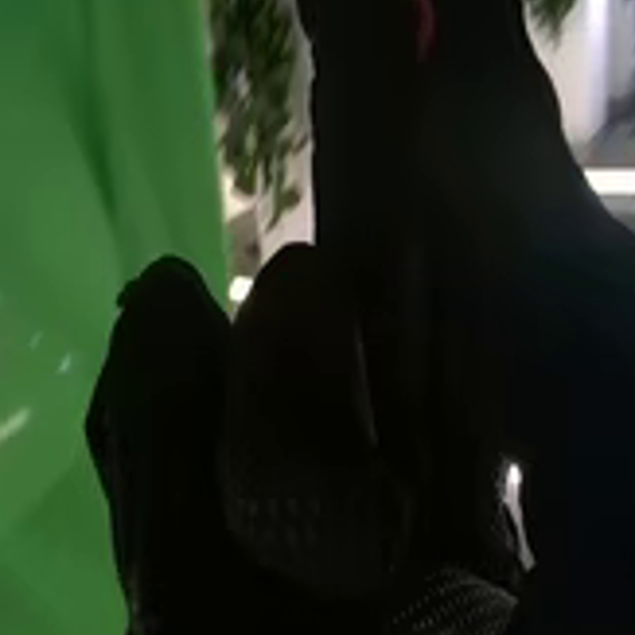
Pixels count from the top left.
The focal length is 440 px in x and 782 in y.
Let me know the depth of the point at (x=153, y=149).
About 126.3 cm.
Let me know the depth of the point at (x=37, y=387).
About 113.5 cm.
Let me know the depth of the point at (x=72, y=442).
About 120.6 cm.
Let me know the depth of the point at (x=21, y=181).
About 107.2 cm.
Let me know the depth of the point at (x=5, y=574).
About 111.9 cm.
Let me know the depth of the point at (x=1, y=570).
About 111.4 cm.
